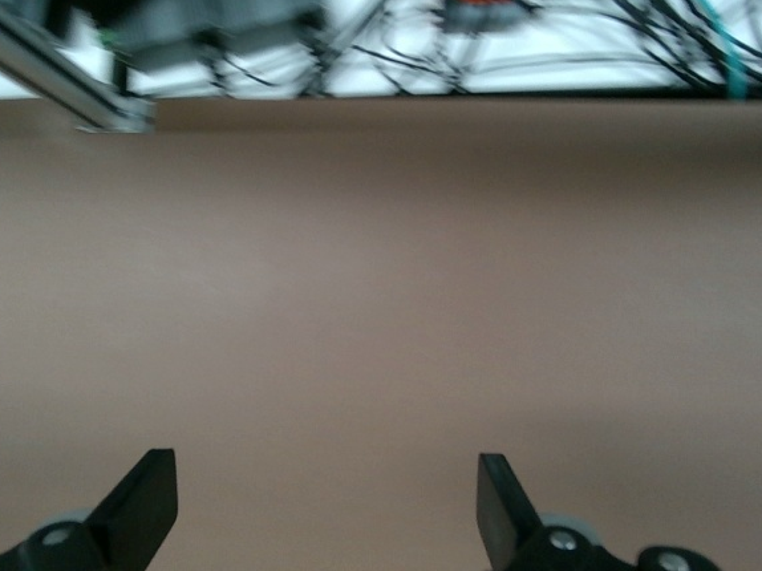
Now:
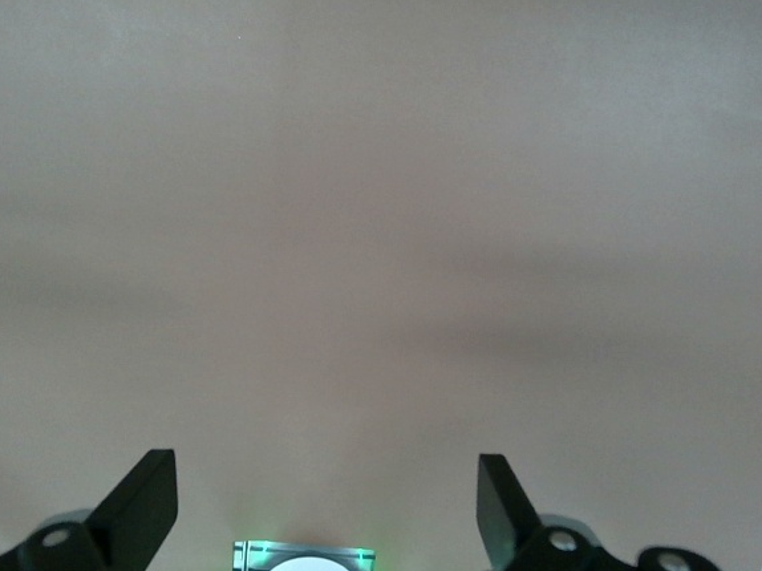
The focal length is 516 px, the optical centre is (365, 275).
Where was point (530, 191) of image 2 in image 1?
[745, 474]
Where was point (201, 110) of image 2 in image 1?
[390, 418]
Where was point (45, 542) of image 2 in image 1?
on the gripper
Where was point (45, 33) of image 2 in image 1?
[252, 361]
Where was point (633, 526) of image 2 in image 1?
out of view
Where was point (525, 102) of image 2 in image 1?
[716, 382]
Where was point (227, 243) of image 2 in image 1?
[420, 554]
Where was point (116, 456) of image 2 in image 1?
out of view
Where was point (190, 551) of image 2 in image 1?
out of view
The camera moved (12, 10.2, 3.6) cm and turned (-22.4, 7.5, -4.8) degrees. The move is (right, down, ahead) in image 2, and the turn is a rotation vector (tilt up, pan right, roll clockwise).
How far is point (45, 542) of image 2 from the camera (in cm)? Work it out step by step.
In image 1: it moves with the camera, so can't triangulate
Depth by eye ≈ 10.2 cm
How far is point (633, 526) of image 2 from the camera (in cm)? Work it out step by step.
In image 1: out of view, so can't triangulate
Depth by eye ≈ 69.9 cm
